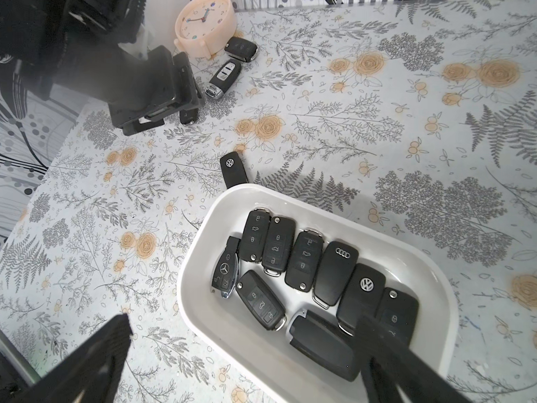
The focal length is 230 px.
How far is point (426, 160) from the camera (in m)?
0.283
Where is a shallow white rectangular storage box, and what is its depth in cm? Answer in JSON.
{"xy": [287, 374], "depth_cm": 24.4}
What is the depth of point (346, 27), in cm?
38.7
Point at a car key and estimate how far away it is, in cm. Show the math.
Position in the image: (262, 302)
Edge pixels: (250, 311), (273, 292)
Apparent size = √((273 - 250)² + (311 - 292)²) = 30 px
Physical size ≈ 3.4 cm
Distance = focal length · physical size / apparent size = 230 · 3.4 / 30 = 26.1 cm
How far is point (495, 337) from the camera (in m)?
0.217
